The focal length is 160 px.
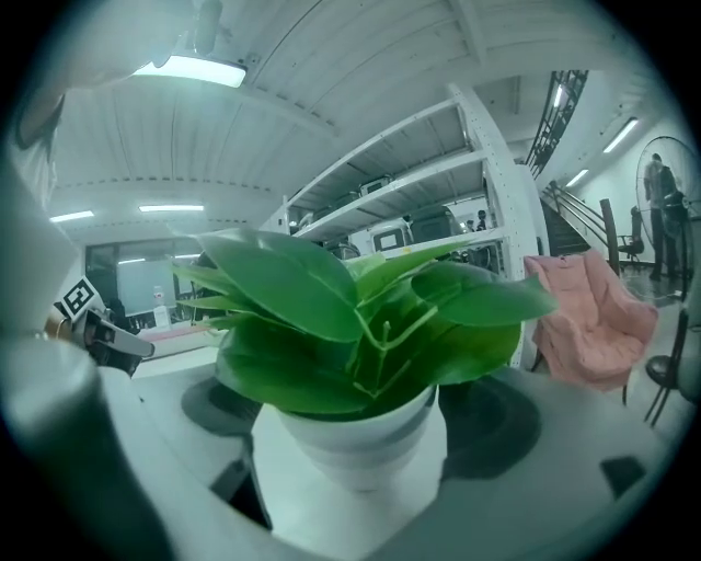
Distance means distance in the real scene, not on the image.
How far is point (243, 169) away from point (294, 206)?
1667mm

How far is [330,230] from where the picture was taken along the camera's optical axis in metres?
1.84

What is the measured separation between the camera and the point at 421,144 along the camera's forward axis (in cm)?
110.3

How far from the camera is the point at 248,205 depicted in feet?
12.46

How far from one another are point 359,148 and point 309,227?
0.88 m

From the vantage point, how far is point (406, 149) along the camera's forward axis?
1173 millimetres

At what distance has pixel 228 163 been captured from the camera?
218.0cm

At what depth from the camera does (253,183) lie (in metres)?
2.99

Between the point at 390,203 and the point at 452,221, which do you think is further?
the point at 390,203

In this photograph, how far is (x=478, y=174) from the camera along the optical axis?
0.86m

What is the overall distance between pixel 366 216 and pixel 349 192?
273 millimetres

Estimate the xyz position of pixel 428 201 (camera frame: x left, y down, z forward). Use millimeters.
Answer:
(-746, -694, 1325)

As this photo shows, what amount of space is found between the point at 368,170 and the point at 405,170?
0.42 metres

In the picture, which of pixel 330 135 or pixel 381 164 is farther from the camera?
pixel 330 135

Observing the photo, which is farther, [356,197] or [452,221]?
[356,197]

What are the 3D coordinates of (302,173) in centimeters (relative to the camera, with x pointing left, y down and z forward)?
(87.6, -217.7, 308.2)

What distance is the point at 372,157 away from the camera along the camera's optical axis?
125.5 cm

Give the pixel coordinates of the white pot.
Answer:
[352, 445]
